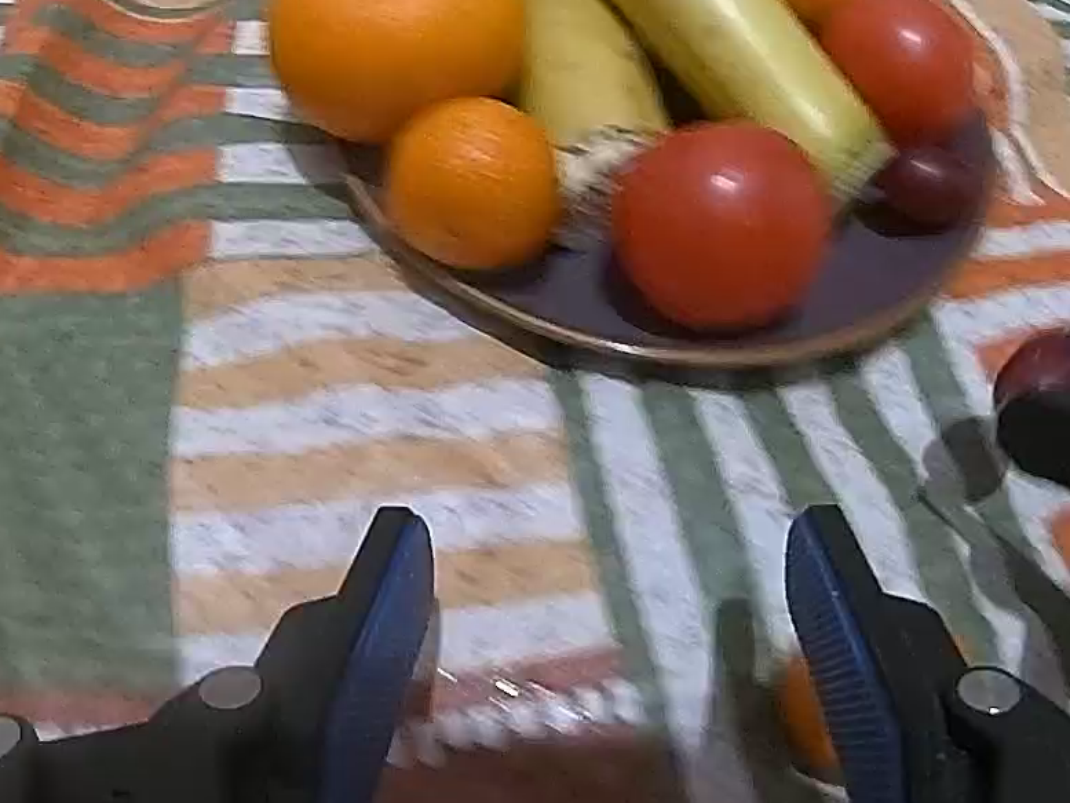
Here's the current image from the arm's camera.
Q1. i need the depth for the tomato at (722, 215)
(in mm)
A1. 166 millimetres

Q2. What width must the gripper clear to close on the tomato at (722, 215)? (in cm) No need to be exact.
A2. 5 centimetres

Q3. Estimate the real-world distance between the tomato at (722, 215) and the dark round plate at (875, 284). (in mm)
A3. 56 millimetres

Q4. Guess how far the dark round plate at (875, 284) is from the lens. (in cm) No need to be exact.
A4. 20 centimetres

